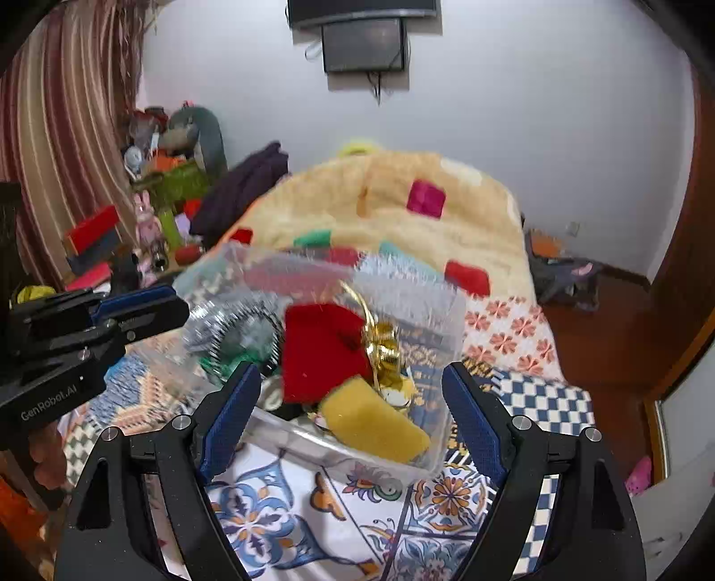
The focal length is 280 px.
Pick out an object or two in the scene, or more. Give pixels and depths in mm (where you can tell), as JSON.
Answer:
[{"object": "patterned bedspread", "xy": [276, 514], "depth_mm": 152}, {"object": "clear plastic bin", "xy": [440, 313]}, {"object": "yellow sponge", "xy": [375, 424], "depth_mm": 137}]

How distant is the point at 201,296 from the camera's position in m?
0.260

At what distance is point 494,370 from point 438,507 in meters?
0.152

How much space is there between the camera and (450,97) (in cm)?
101.5

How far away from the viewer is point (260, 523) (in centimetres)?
14.5

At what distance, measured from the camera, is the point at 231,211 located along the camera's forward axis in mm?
745

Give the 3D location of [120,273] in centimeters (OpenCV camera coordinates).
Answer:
(-67.9, -6.9, 60.9)

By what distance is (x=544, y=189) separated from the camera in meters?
1.137

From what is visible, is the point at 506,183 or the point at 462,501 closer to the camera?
the point at 462,501

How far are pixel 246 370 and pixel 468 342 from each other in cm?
31.2

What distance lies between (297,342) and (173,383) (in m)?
0.139

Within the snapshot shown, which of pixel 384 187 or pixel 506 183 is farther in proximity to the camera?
pixel 506 183

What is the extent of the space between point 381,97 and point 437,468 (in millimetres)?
1475

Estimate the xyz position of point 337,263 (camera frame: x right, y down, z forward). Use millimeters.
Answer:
(-19, -52, 431)

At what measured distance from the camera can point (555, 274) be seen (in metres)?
1.012

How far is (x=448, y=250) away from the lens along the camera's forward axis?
1.700 ft

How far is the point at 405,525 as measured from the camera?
14.6cm

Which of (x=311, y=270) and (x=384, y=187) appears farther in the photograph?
(x=384, y=187)
